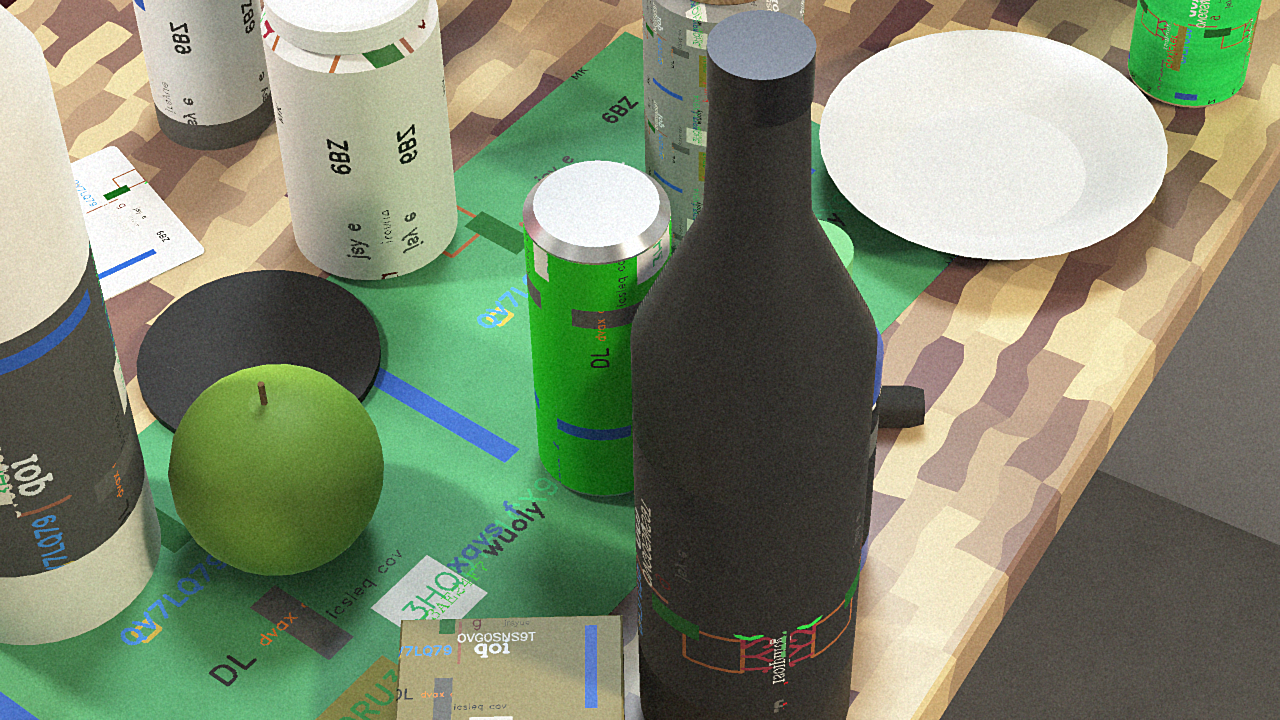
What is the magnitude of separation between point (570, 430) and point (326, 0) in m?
0.192

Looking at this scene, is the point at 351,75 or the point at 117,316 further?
the point at 117,316

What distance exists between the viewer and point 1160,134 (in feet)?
3.490

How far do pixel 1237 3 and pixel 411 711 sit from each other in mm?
484

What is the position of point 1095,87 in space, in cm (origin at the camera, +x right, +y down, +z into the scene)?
(20.3, -12.1, 109.3)

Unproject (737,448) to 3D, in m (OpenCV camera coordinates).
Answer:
(0.029, 0.027, 0.737)

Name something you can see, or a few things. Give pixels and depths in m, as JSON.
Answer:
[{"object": "bottle", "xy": [751, 415], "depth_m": 0.728}, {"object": "can", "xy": [590, 313], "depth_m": 0.877}]

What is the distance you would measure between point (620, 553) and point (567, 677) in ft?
0.281

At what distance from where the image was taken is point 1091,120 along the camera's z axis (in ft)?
3.569

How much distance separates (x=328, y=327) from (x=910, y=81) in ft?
0.944

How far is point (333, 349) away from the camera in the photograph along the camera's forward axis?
1.007 metres

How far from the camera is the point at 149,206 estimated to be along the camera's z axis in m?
1.073

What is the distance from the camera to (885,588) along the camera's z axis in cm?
92.3

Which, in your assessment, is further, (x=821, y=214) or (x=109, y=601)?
(x=821, y=214)

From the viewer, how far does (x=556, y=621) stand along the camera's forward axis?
87.8 cm

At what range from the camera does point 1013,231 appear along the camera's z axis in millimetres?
1048

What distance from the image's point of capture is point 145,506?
91.5cm

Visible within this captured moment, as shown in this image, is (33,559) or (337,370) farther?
(337,370)
